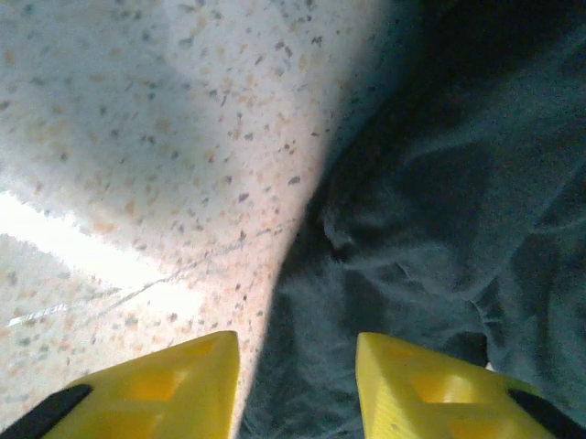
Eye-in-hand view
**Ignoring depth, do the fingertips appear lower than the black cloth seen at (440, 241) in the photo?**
Yes.

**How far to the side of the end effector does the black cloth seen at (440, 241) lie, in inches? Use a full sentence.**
In the left-right direction, the black cloth seen at (440, 241) is displaced from the claw by 1.8 inches to the right.

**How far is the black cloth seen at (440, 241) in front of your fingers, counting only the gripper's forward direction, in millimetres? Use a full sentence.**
Looking down the gripper's axis, the fingertips are behind the black cloth seen at (440, 241) by 32 millimetres.

